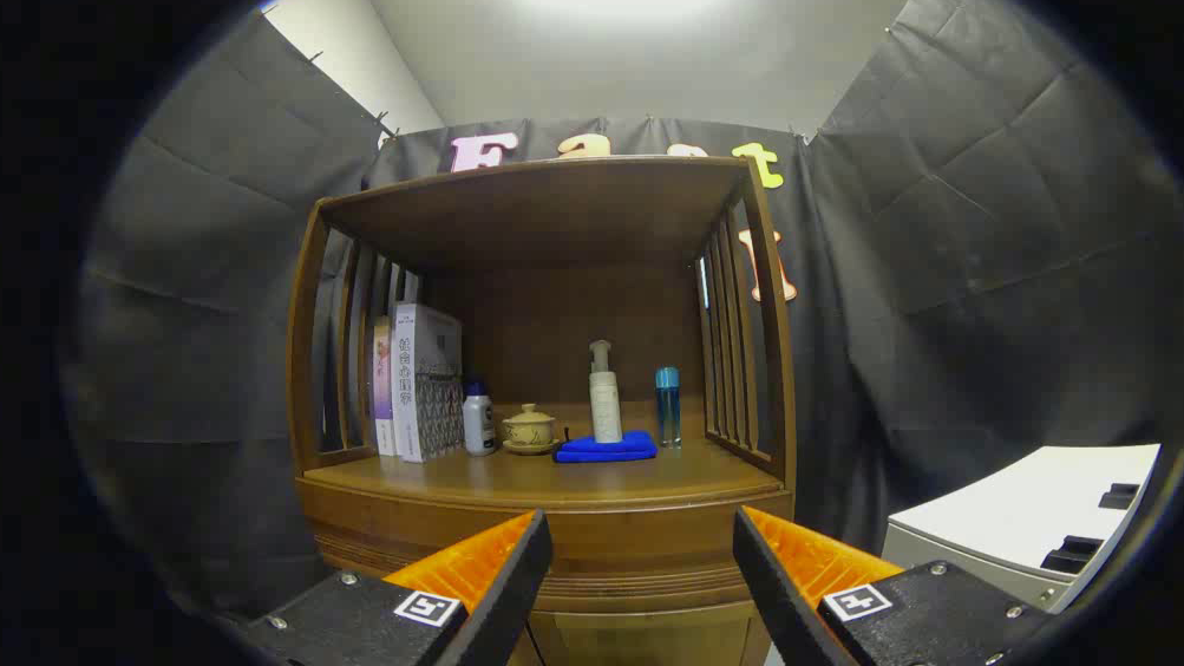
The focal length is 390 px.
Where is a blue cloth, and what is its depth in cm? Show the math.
Position in the image: (581, 449)
Opposite edges: (557, 450), (656, 444)
Size in the image = √((656 - 557)² + (450 - 444)²) = 99 px
True size ≈ 13.6 cm
Depth = focal length · true size / size in the image = 390 · 13.6 / 99 = 53.6 cm
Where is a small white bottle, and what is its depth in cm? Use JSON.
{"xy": [602, 378], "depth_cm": 59.9}
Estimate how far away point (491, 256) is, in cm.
61.9
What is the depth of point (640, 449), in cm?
50.6
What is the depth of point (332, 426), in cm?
83.5
